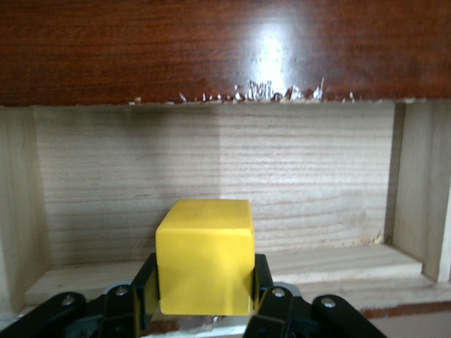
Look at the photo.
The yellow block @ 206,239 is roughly 49 millimeters across.
